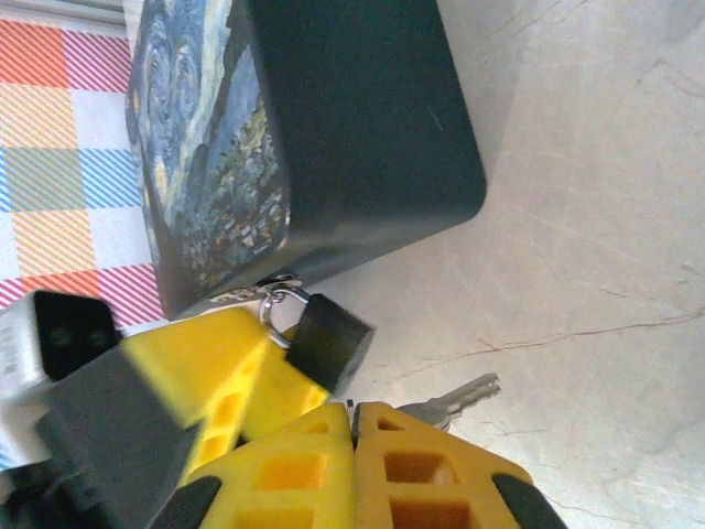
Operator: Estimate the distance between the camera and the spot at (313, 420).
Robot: From where the picture was taken, the spot at (313, 420) is about 81 mm away.
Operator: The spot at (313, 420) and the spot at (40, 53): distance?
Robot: The spot at (40, 53) lies at a distance from the spot at (313, 420) of about 751 mm.
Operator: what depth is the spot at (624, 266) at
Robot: Relative to the camera, the spot at (624, 266) sits at a depth of 110 mm.
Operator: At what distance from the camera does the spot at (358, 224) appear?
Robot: The estimated depth of the spot at (358, 224) from the camera is 109 mm.
